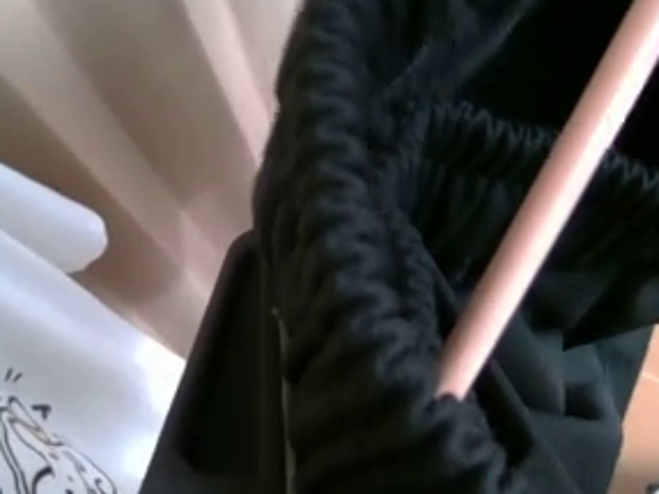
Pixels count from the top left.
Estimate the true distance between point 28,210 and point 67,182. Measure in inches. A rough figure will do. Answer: 6 inches.
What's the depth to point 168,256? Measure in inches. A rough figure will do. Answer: 39 inches.
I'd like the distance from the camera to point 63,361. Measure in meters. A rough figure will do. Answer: 0.68 meters.
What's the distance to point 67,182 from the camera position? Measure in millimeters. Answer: 769 millimeters.
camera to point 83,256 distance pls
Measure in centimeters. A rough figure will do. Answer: 71 centimeters.
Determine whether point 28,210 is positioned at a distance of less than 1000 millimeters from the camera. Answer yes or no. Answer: Yes.
